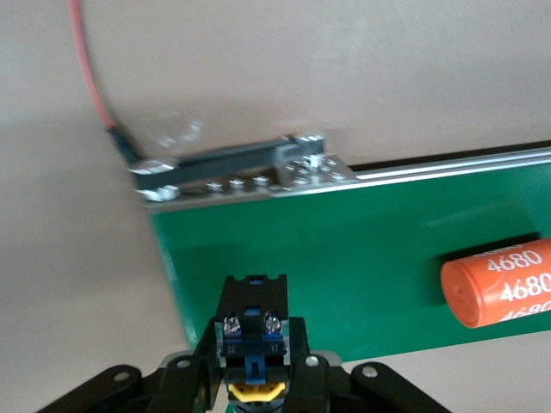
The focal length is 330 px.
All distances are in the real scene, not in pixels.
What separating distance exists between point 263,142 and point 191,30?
0.090m

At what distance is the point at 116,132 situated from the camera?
24.5 cm

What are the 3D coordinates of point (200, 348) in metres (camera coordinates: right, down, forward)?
(-0.031, 0.054, 0.130)

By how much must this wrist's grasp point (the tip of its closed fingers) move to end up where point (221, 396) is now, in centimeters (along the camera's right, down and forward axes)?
(-2.6, 5.9, 5.1)

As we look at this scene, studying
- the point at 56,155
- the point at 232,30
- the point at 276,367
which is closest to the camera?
the point at 276,367

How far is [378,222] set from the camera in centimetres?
22.0

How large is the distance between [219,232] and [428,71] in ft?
0.646

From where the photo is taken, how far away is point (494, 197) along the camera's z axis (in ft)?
0.726

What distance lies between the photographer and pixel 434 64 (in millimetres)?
250

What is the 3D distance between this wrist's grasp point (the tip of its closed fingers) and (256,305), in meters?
0.039

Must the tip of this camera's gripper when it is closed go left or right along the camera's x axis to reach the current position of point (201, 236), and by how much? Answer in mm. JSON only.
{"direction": "left", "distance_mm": 38}

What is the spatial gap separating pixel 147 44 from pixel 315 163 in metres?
0.141

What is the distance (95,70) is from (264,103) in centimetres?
11.9

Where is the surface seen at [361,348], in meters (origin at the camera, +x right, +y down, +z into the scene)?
(0.065, 0.108, 0.259)

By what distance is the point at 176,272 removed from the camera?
22.3 centimetres

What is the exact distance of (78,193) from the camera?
0.263 meters

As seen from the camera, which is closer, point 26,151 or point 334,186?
point 334,186

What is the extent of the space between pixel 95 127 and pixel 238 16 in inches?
5.16

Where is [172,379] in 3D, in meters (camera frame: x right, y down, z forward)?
(-0.034, 0.055, 0.107)

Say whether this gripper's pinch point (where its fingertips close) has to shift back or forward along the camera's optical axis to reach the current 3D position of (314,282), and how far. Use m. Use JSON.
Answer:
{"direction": "forward", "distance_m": 0.069}

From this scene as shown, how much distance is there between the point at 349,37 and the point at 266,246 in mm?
160

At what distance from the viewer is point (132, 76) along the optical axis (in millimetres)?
233

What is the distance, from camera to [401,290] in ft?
0.795

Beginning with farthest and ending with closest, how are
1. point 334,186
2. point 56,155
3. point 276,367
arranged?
point 56,155
point 334,186
point 276,367

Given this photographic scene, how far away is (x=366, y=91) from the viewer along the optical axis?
0.253 meters

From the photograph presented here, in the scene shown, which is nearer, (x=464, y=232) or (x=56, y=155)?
(x=464, y=232)

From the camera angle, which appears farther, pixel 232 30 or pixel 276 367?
pixel 232 30
